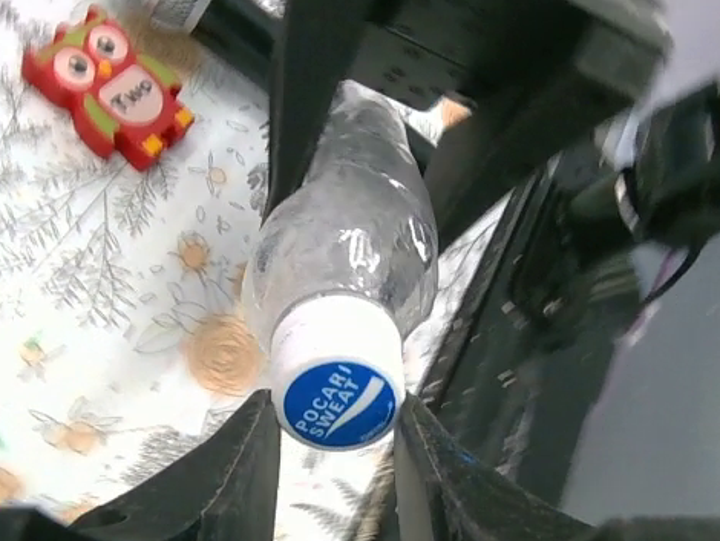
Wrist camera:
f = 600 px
If this photo were flipped horizontally, which side of the red owl block near (117, 91) would the cap near (334, 357) appear on, right or left?
(A) left
(B) right
(A)
Cutting away the image from the bottom up, is the red owl block near (117, 91) gone before the cap near (334, 357)?
(A) no
(B) yes
(A)
If objects in the photo were listed from top to bottom, which of the cap near (334, 357) or the red owl block near (117, 91) would come later?
(A) the cap
(B) the red owl block
(A)
If the red owl block near (117, 91) were turned to face away from the cap near (334, 357), which way would it face in the image, right or left?
(A) left
(B) right
(A)
